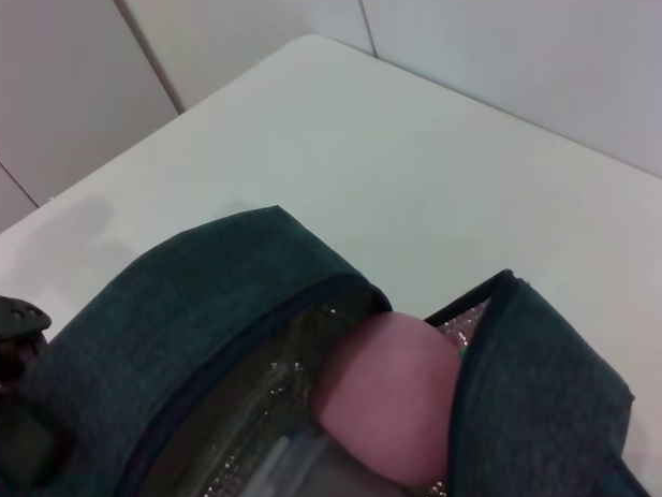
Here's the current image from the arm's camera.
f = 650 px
**Question:** Judge whether the spot at (77, 82) lies more than 830 mm away from the camera.
**Answer:** Yes

**Question:** Tell me how far into the scene the spot at (438, 119) sits, measured from the camera.
**Answer:** 559 mm

**Question:** closer to camera: the spot at (71, 31) or the spot at (584, 27)?
**Answer:** The spot at (584, 27)

**Question:** Given 3000 mm, is the spot at (88, 78) nearer the camera than that?
**Answer:** Yes

**Question:** Does the spot at (626, 157) sit beyond the 200 mm mark from the camera?
**Answer:** Yes

**Question:** What's the camera depth reading for the spot at (86, 218)?
**Answer:** 616 mm

